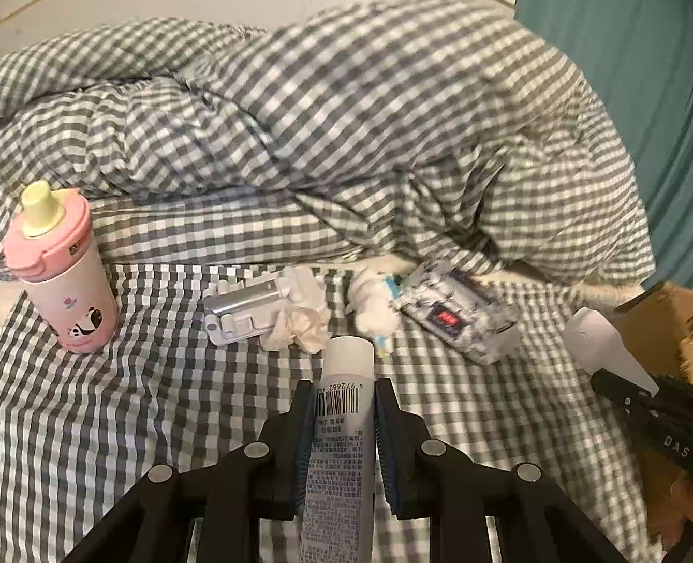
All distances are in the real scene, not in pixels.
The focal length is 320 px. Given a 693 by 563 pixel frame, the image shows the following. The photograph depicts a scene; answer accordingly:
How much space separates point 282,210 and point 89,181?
0.702 feet

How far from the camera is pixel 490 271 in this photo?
0.401m

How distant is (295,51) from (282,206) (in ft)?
0.535

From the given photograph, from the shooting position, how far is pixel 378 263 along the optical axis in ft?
1.275

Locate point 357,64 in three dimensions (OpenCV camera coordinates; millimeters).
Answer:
(10, -178, 217)

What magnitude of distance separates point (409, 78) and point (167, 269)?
29.9 centimetres

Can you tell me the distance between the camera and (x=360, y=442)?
9.8 cm

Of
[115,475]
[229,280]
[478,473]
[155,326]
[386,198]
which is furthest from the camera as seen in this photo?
[386,198]

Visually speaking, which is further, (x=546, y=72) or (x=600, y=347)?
(x=546, y=72)

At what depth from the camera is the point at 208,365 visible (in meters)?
0.247

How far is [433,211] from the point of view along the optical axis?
36.8 centimetres

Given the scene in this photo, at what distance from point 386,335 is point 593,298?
0.398 m

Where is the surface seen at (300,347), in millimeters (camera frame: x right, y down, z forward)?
(-39, 56, 265)

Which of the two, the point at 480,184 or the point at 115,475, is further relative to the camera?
the point at 480,184

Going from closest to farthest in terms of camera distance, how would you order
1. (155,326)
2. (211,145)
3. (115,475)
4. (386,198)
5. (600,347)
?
(115,475) → (600,347) → (211,145) → (155,326) → (386,198)

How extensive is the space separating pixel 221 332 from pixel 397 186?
0.786 ft

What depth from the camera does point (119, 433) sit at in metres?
0.177

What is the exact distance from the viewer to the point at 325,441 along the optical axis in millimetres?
100

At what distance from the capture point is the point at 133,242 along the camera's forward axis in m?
0.272

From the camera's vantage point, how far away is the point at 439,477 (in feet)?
0.202

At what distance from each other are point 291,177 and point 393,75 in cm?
13.4

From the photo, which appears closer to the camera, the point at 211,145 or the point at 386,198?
the point at 211,145

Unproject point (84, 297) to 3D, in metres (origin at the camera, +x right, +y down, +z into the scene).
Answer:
(-0.217, 0.008, 0.198)
